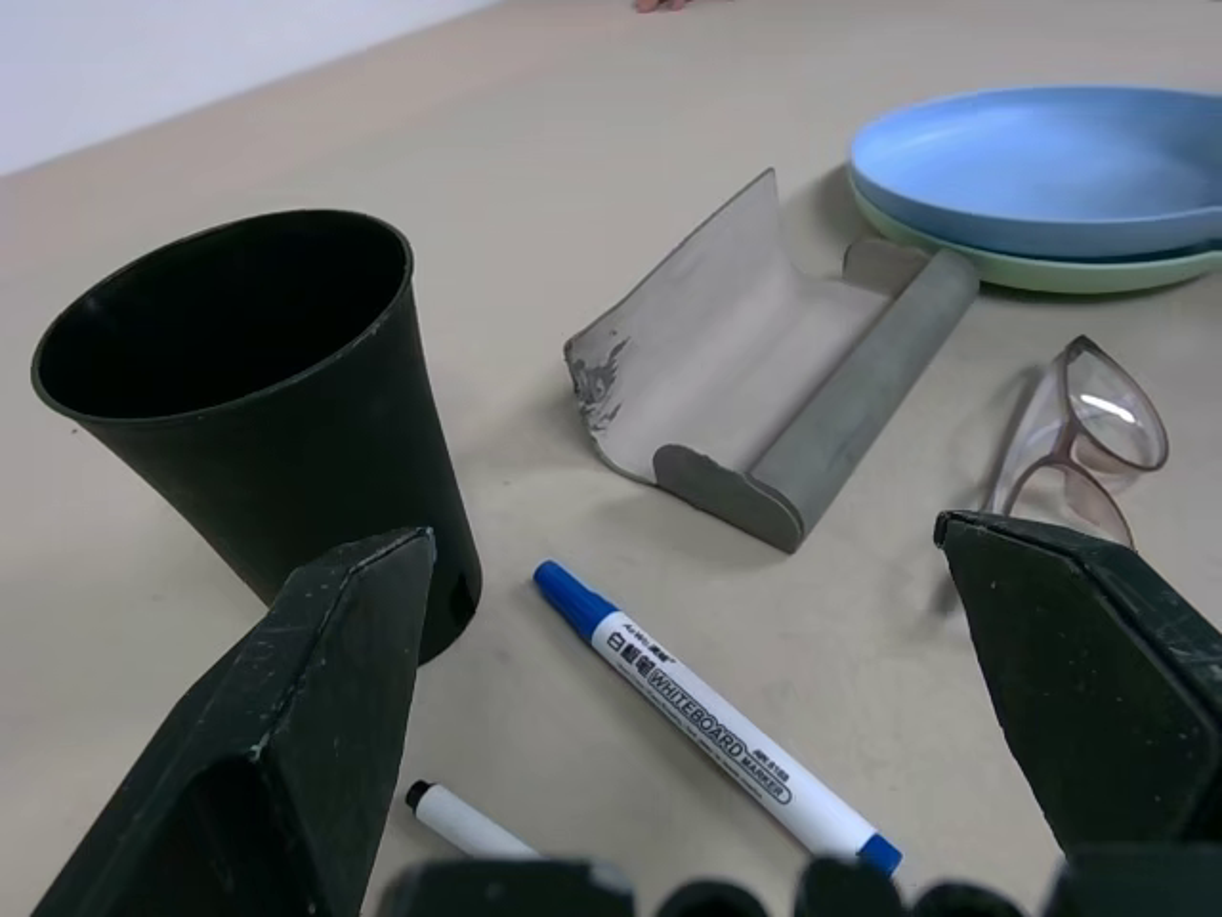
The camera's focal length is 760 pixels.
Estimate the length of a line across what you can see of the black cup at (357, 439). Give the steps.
Real span ≈ 10.9 cm
Endpoints: (151, 252), (474, 546)
Apparent span = √((474 - 151)² + (546 - 252)²) = 437 px
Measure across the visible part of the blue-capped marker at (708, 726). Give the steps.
Real span ≈ 1.3 cm
Endpoints: (695, 742), (729, 703)
Apparent span = √((729 - 695)² + (742 - 703)²) = 52 px
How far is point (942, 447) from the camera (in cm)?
24.8
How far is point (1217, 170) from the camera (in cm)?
33.3
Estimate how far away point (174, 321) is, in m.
0.181
